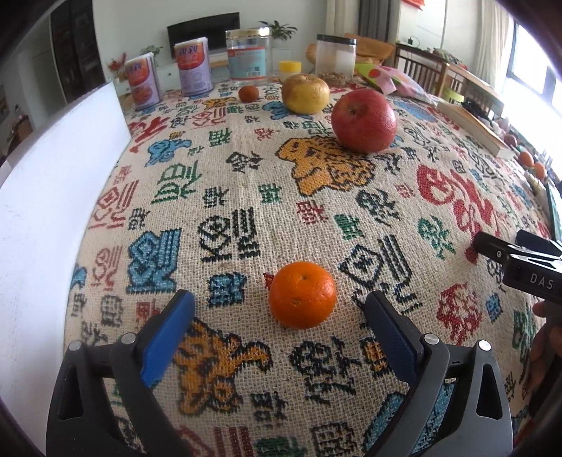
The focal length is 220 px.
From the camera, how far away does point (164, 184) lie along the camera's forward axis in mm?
179

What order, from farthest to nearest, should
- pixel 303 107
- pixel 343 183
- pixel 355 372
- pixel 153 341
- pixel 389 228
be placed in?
pixel 303 107 → pixel 343 183 → pixel 389 228 → pixel 355 372 → pixel 153 341

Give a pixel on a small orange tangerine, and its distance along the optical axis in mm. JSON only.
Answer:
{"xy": [302, 294], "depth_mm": 93}

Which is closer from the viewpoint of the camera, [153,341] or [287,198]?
[153,341]

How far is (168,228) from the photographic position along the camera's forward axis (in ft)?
0.483

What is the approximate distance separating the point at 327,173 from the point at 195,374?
175mm

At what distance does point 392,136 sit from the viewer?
17.2cm

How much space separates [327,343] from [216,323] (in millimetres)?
60

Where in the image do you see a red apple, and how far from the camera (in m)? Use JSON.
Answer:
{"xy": [364, 120], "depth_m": 0.164}

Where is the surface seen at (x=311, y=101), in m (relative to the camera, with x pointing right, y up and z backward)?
(0.042, 0.165, -0.235)

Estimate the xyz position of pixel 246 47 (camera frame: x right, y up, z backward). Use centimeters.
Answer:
(-5.9, 34.0, -28.9)

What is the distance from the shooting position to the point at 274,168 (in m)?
0.182

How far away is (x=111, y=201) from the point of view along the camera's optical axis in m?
0.169

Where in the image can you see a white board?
(53, 218)

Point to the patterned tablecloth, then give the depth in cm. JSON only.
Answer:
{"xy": [246, 197], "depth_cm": 16.2}

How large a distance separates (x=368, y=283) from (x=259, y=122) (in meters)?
0.223

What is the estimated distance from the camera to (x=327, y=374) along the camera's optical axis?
0.090 m

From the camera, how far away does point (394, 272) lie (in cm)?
12.3

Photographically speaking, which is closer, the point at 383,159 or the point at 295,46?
the point at 383,159

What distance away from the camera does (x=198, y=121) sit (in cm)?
26.0

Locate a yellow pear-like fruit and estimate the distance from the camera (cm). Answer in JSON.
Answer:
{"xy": [305, 94], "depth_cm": 22.8}

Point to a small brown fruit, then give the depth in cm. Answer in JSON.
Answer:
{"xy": [248, 94], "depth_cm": 28.1}

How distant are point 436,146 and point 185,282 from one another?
0.312 meters
